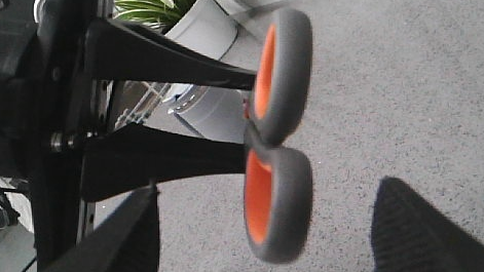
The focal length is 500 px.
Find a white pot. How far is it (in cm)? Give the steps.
Position in the image: (207, 31)
Edge pixels: (186, 14), (227, 50)
Apparent span = √((227 − 186)² + (50 − 14)²) = 55 px
Physical span ≈ 12.3 cm
Depth = focal length × physical span ÷ apparent span = 500 × 12.3 ÷ 55 = 111.8 cm
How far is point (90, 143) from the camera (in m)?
0.221
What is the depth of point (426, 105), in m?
0.532
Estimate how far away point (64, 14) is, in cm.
21.0
